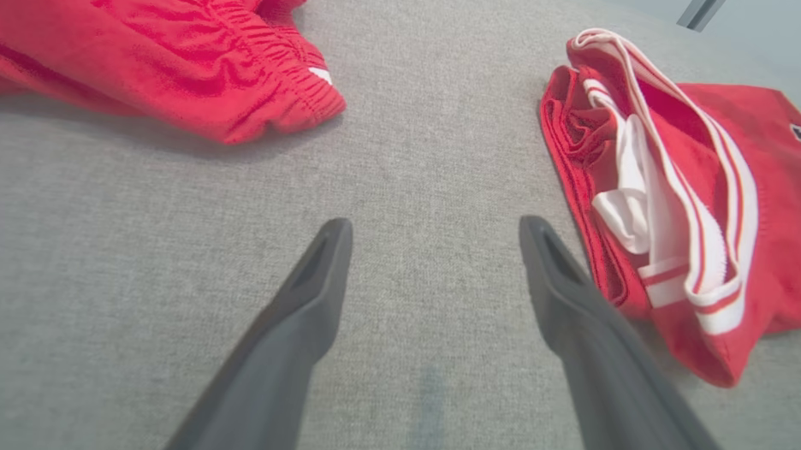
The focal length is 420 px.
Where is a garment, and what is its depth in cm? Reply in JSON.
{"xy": [751, 215], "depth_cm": 19.3}
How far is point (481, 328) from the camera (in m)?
0.165
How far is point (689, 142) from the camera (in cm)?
21.3
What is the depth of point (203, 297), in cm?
14.3
